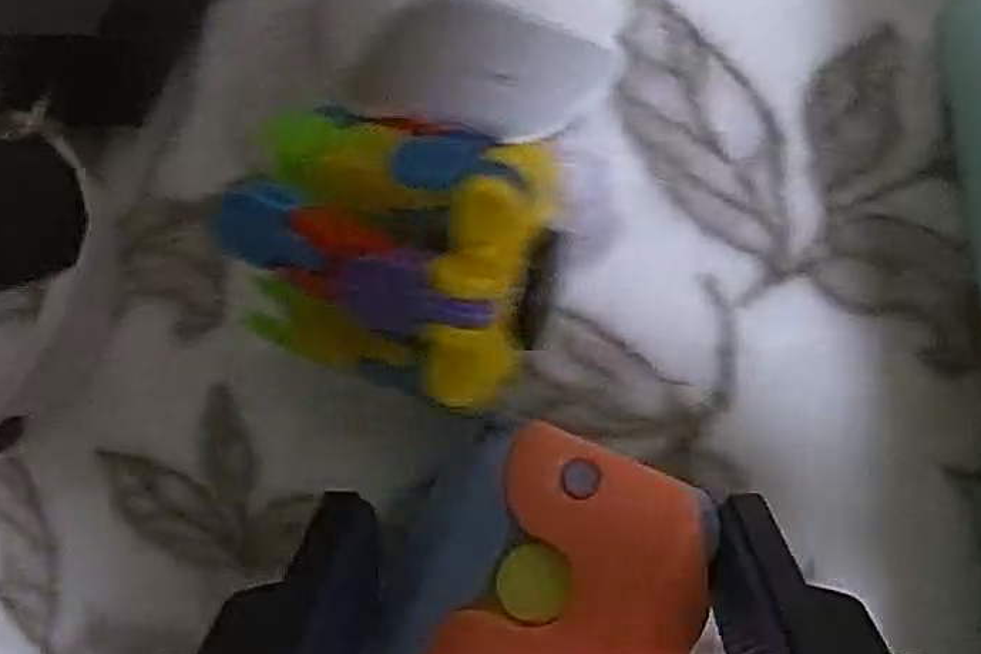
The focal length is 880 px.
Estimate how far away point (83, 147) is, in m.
0.152
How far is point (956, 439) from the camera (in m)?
0.124
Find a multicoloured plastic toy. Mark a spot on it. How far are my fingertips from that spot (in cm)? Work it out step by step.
Where the fingertips would meet: pixel (540, 524), depth ≈ 12.9 cm
Multicoloured plastic toy: pixel (403, 247), depth ≈ 10.9 cm
Forward = object depth − fingertip depth = 10.9 − 12.9 = -2.0 cm
Right of the fingertips ≈ -1.7 cm
Down from the fingertips ≈ -4.1 cm
Total distance = √(forward² + right² + down²) = √((-2.0)² + (-1.7)² + (-4.1)²) = 4.9 cm
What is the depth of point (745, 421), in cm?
12.8
